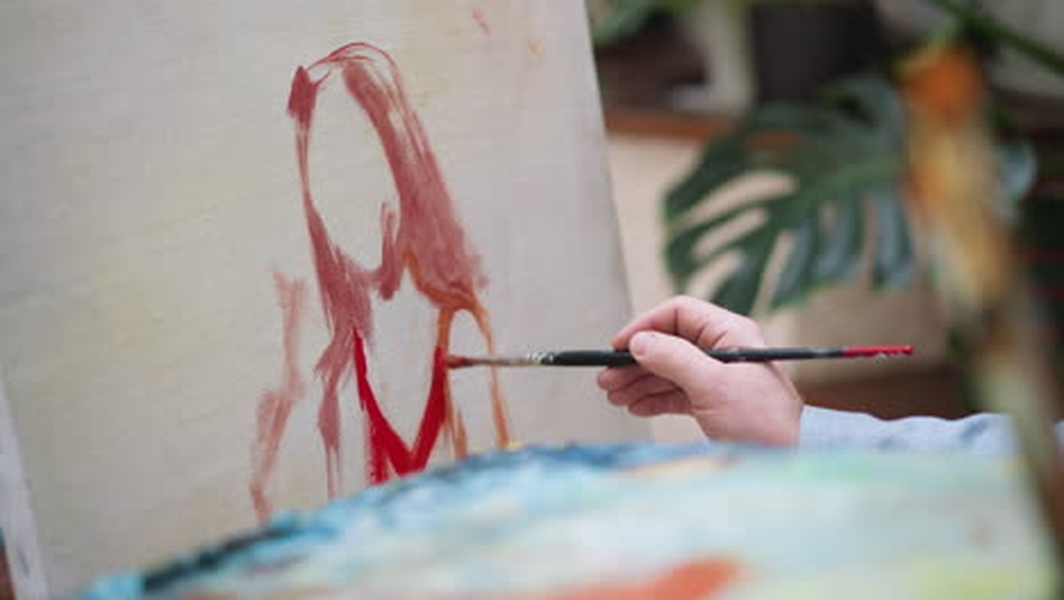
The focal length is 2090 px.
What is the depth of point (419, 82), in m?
1.116
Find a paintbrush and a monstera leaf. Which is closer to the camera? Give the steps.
Paintbrush: pixel (717, 355), depth ≈ 106.7 cm
Monstera leaf: pixel (817, 201), depth ≈ 184.0 cm
Depths: 106.7 < 184.0
Answer: paintbrush
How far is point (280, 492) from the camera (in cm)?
101.6
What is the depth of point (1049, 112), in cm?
229.1
